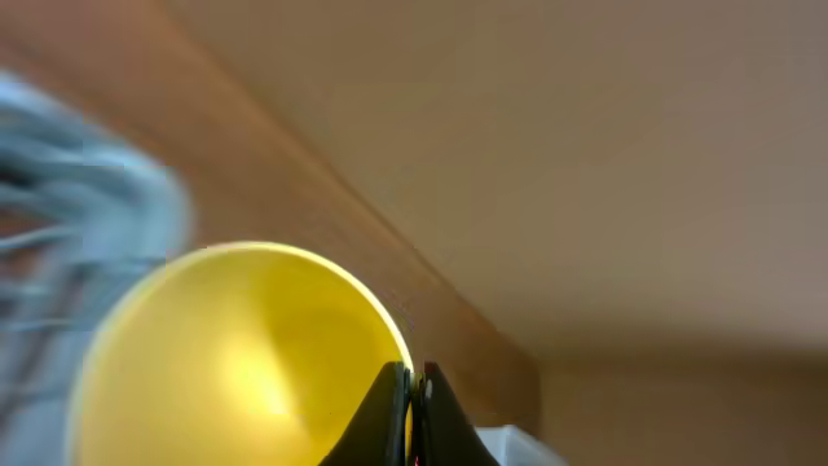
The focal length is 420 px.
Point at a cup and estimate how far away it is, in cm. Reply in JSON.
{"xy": [233, 356], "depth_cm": 12.5}
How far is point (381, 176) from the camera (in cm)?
44.9
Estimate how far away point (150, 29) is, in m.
0.314
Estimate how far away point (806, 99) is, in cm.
28.1
